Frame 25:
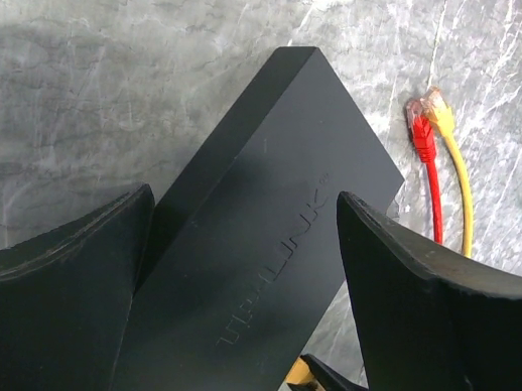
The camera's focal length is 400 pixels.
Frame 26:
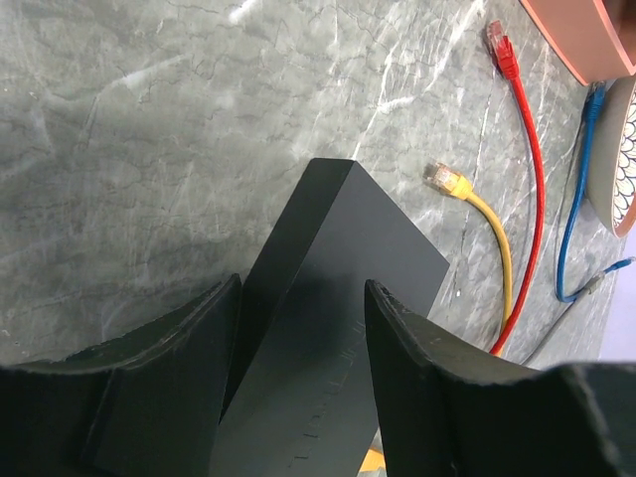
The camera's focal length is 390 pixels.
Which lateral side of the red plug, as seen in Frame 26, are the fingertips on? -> Left
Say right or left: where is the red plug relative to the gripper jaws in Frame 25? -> Right
